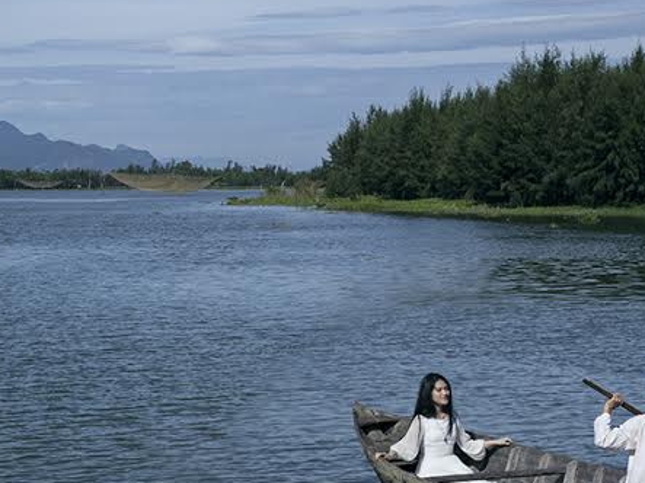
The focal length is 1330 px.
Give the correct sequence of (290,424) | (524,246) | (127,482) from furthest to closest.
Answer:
1. (524,246)
2. (290,424)
3. (127,482)

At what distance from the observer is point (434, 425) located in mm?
16504

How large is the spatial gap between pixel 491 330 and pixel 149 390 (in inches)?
471

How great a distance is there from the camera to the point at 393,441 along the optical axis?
18.2m

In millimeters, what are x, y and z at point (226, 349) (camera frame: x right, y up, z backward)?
(-2260, -2553, -31357)

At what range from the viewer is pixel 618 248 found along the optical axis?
64641 mm

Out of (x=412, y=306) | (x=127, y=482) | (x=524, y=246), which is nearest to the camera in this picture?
(x=127, y=482)

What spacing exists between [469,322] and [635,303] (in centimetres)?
679

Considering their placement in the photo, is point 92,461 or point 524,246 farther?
point 524,246

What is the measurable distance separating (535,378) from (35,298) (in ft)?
69.0

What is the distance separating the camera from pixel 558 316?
123 ft

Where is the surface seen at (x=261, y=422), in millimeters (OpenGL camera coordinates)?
(-1027, -3044, -22375)

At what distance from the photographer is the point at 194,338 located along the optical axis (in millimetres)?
33400

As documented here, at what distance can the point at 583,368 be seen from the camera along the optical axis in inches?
1100

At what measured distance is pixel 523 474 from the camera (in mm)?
16114

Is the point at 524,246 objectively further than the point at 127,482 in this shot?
Yes

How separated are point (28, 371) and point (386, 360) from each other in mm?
7975

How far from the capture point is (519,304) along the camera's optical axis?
4055 centimetres

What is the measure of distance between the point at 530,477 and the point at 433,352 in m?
14.6

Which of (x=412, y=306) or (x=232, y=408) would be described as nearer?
(x=232, y=408)

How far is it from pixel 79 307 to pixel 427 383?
25401mm

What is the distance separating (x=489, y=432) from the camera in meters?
21.7

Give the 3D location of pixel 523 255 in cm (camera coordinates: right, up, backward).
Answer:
(921, -64, -6127)
